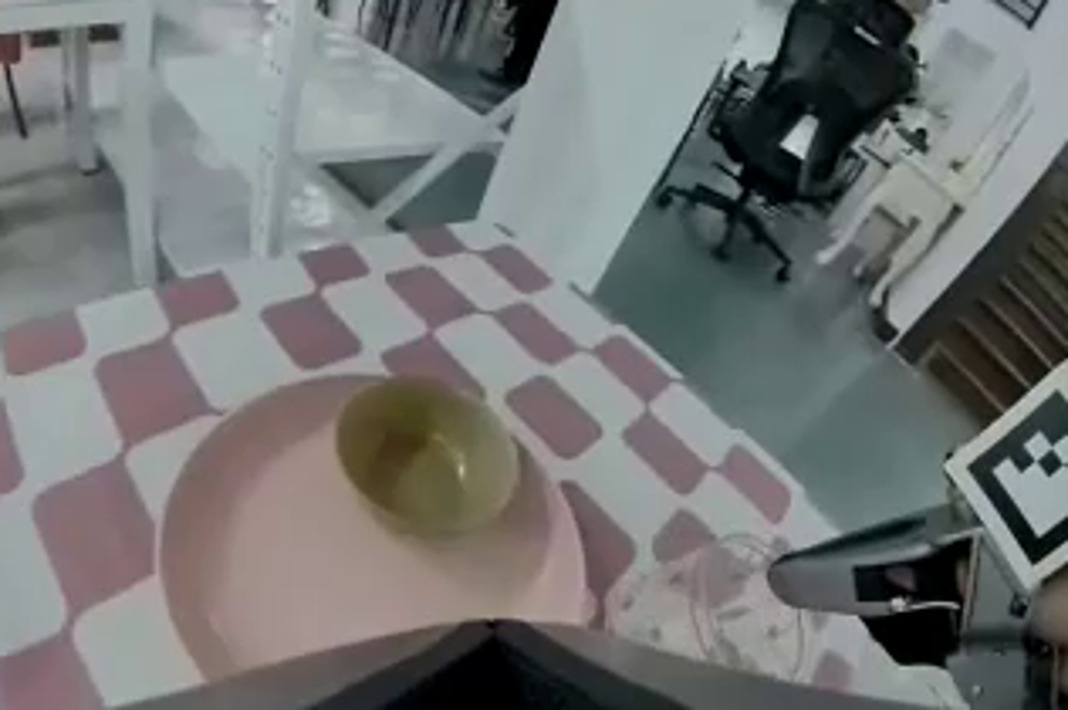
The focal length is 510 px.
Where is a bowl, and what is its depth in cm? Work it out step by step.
Position in the image: (437, 468)
Edge pixels: (427, 380), (427, 535)
Apparent span = 535 - 380 = 155 px
True span ≈ 10.5 cm
Distance = focal length * true span / apparent span = 510 * 10.5 / 155 = 34.5 cm
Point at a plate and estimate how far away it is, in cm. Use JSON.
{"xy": [278, 562], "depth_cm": 27.7}
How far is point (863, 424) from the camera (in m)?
1.605
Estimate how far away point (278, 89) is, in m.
0.574
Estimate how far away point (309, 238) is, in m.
1.294
